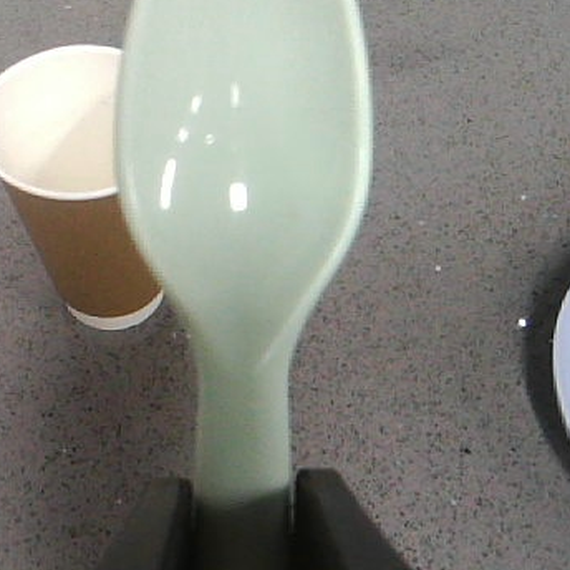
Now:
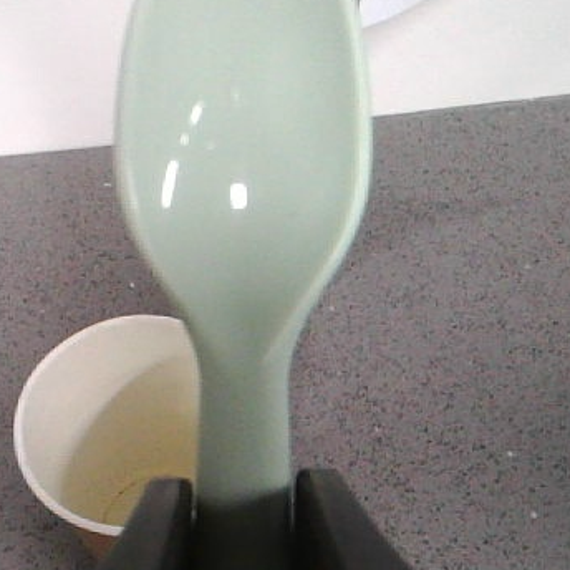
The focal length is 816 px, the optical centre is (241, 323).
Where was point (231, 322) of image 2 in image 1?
moved
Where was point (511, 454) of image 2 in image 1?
[422, 223]
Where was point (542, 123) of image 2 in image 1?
out of view
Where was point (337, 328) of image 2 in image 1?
hidden
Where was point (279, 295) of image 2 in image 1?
moved
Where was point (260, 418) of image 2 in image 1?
moved
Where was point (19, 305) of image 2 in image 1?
out of view
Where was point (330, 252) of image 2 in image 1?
moved
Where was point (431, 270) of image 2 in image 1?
hidden
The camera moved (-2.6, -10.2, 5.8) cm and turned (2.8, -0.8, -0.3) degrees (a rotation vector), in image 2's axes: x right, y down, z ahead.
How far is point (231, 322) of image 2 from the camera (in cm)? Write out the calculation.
Match in image 1: it moved, so can't triangulate
Depth by eye ≈ 11.7 cm
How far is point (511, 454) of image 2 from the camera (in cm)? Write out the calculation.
Match in image 1: (422, 223)
Lens distortion: small
Corrected for the turn = (422, 223) rotated by (-2.8, 0.8, 0.3) degrees = (434, 264)
Disparity in y = 264 - 454 = -190 px
Pixels from centre = 264 - 323 = -59 px
Depth = (focal length · move down - pixels from centre · move ahead) / disparity = (816 · (-10.2) - (-59) · 5.8) / (-190) = (-8323.2 - (-342.2)) / (-190) = -7981 / (-190) = 42.0 cm
